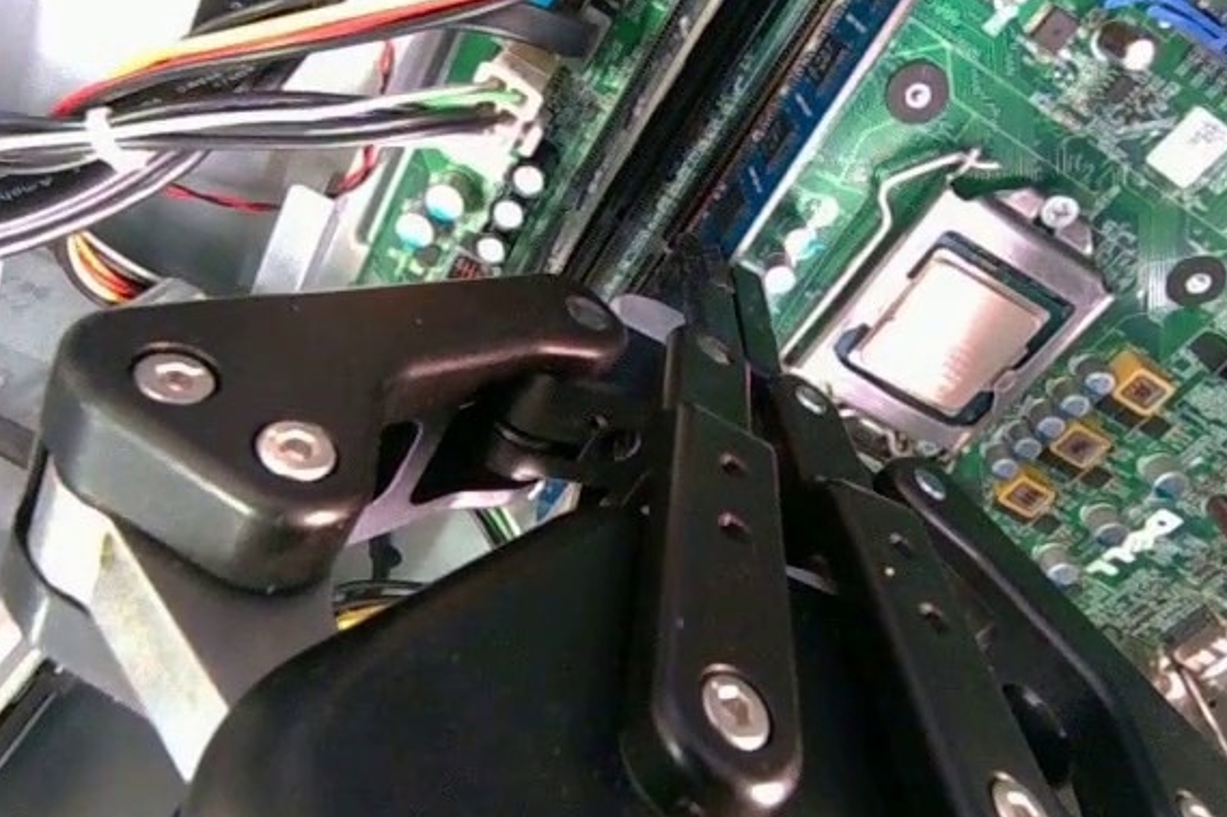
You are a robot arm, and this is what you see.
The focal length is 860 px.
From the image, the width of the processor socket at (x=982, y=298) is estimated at 2.2 in.
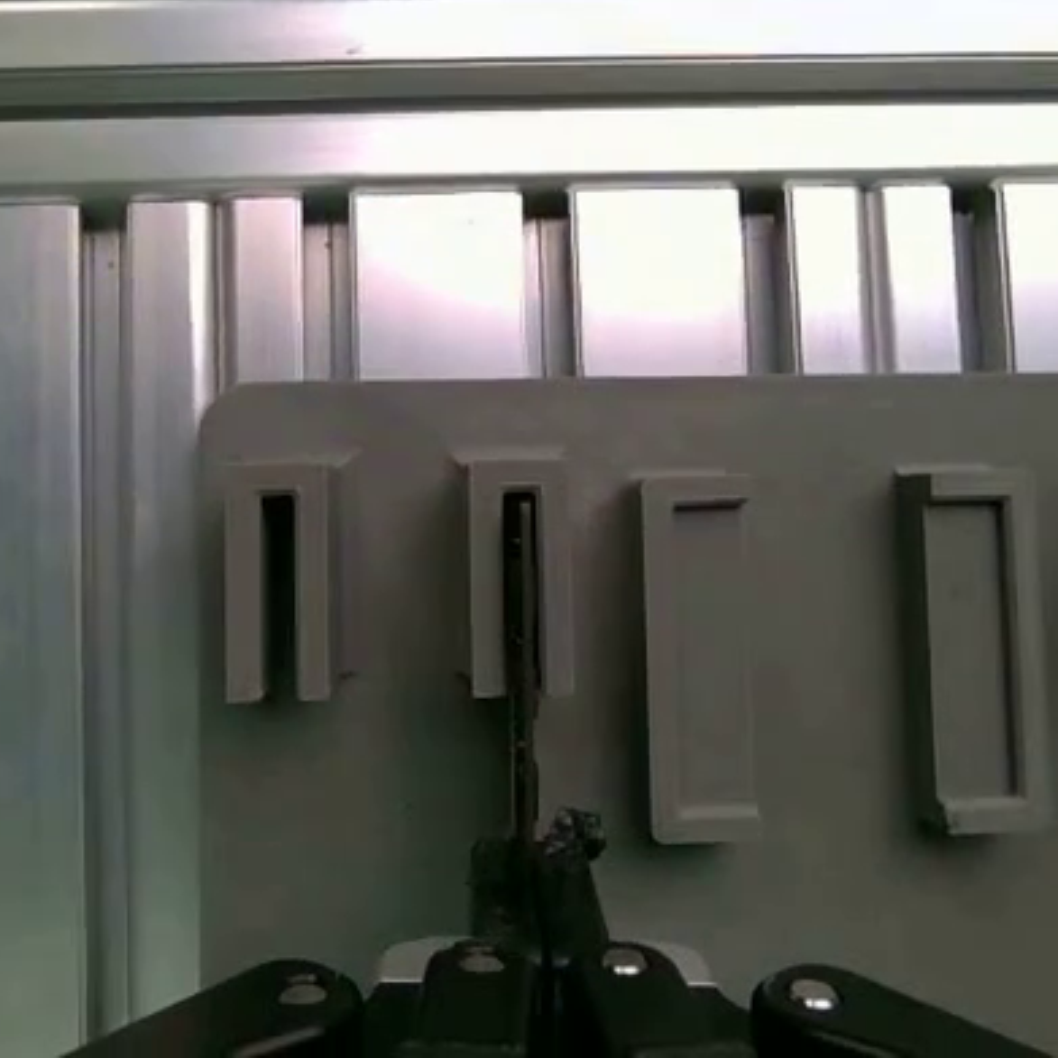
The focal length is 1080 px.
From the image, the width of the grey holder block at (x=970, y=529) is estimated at 0.8 in.
